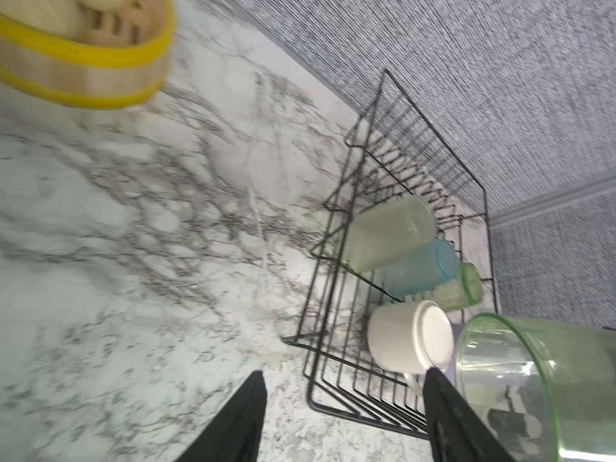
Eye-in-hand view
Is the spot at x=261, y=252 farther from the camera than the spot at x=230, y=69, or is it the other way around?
the spot at x=230, y=69

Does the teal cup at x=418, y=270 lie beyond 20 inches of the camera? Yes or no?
no

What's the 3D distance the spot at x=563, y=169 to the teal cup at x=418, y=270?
25.0 inches

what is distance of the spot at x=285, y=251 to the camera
13.5 inches

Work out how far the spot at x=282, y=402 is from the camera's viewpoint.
11.2 inches

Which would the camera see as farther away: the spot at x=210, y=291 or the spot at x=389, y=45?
the spot at x=389, y=45

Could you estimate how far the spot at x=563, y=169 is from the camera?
23.9 inches

